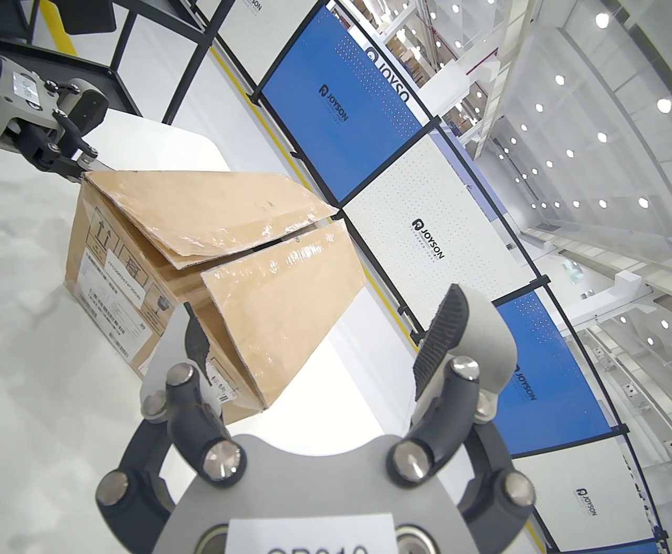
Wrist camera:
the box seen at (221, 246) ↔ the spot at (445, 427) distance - 20.4 centimetres
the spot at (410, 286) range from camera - 240.0 centimetres
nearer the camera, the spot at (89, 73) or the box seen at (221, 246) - the box seen at (221, 246)
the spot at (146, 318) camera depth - 22.7 centimetres
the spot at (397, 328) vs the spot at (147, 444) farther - the spot at (397, 328)
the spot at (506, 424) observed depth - 225.7 centimetres
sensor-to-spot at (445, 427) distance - 6.4 centimetres
